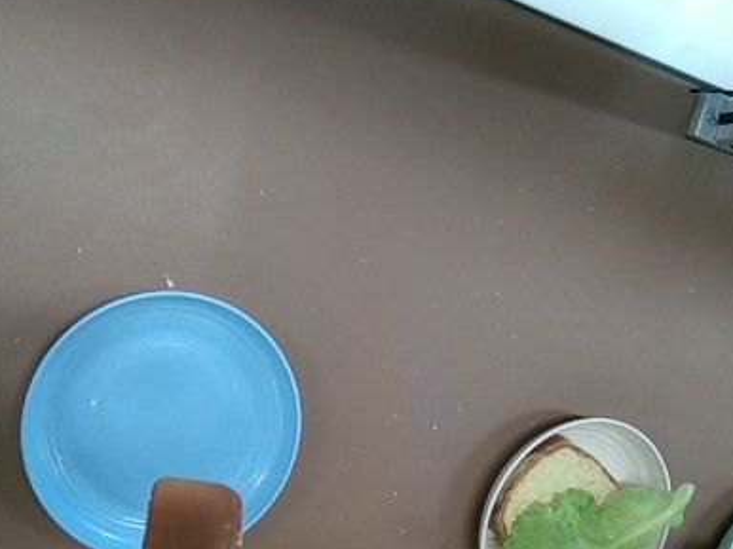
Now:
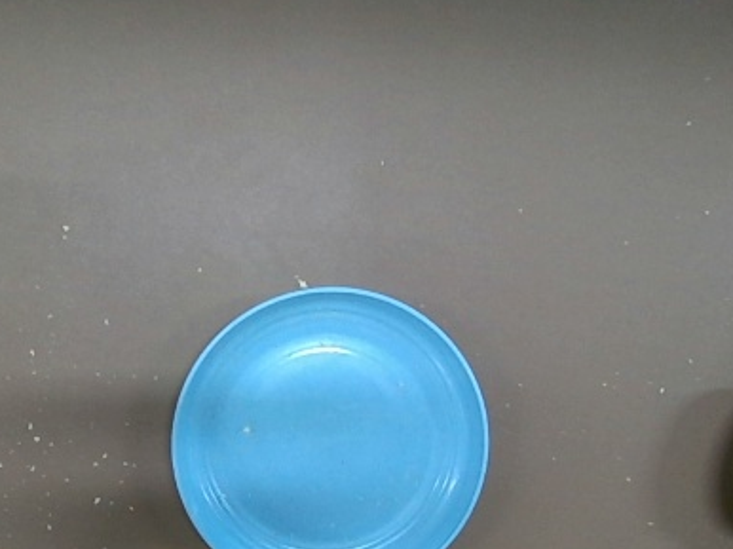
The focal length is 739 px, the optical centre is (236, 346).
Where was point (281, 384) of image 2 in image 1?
[133, 368]
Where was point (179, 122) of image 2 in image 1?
[88, 108]
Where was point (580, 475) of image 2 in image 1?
[360, 485]
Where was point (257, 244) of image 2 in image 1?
[136, 238]
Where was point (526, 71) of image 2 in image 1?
[392, 145]
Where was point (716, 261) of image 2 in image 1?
[495, 333]
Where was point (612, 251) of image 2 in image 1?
[423, 309]
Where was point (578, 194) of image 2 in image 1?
[408, 257]
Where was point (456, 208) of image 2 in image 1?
[312, 245]
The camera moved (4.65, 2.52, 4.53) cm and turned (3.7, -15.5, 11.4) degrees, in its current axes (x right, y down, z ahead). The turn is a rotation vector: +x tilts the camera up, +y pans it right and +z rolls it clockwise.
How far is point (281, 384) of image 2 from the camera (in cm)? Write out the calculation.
Same point in image 1: (133, 368)
Lens distortion: small
Without the rotation = (133, 368) rotated by (-3.7, 15.5, -11.4) degrees = (344, 416)
Disparity in x = 344 - 281 = 63 px
Pixels from centre = 344 - 236 = 108 px
Depth = (focal length * move right - pixels from centre * move ahead) / disparity = (739 * 4.65 - 108 * 4.53) / 63 = (3436.35 - 489.24) / 63 = 2947.11 / 63 = 46.8 cm
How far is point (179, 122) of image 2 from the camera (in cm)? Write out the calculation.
Same point in image 1: (88, 108)
Lens distortion: small
Without the rotation = (88, 108) rotated by (-3.7, 15.5, -11.4) degrees = (252, 178)
Disparity in x = 252 - 179 = 73 px
Pixels from centre = 252 - 236 = 16 px
Depth = (focal length * move right - pixels from centre * move ahead) / disparity = (739 * 4.65 - 16 * 4.53) / 73 = (3436.35 - 72.48) / 73 = 3363.87 / 73 = 46.1 cm
